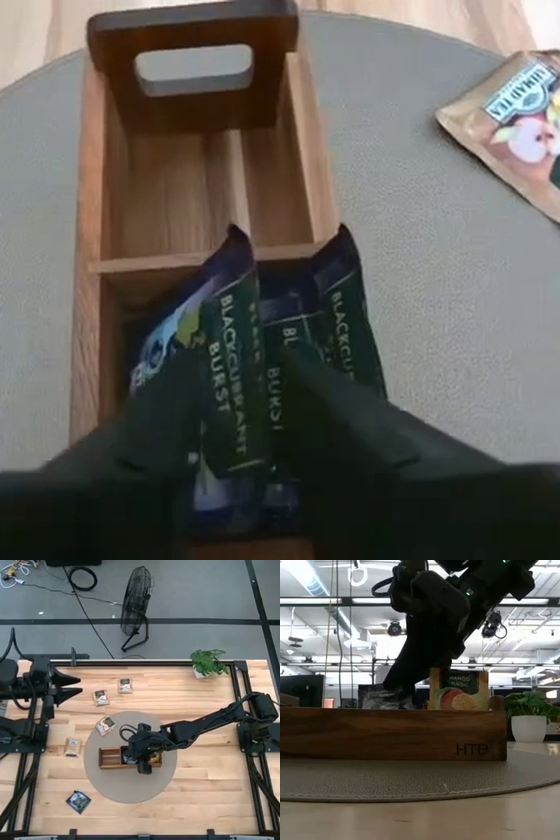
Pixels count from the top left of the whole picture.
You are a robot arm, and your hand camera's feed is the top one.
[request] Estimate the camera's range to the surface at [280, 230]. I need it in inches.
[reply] 7.6 inches
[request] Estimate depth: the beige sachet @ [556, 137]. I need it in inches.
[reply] 9.0 inches
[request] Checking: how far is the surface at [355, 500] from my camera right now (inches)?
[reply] 2.8 inches
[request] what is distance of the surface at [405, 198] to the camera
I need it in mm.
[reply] 217 millimetres
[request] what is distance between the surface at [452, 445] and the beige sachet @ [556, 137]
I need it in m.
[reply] 0.201 metres
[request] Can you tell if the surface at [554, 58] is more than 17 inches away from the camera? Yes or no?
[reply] no
